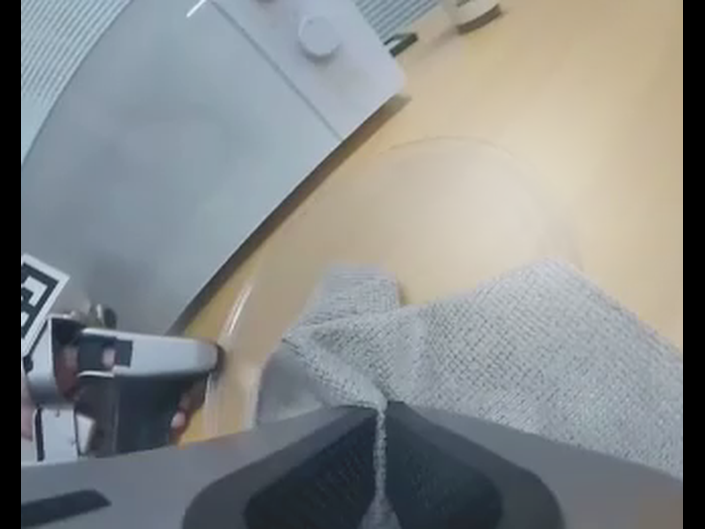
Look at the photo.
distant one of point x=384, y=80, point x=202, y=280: point x=202, y=280
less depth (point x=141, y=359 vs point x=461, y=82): point x=141, y=359
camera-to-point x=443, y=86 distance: 277 millimetres
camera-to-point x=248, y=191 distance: 312 millimetres
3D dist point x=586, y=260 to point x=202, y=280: 366 millimetres
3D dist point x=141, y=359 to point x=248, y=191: 190 millimetres
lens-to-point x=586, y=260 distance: 100 millimetres
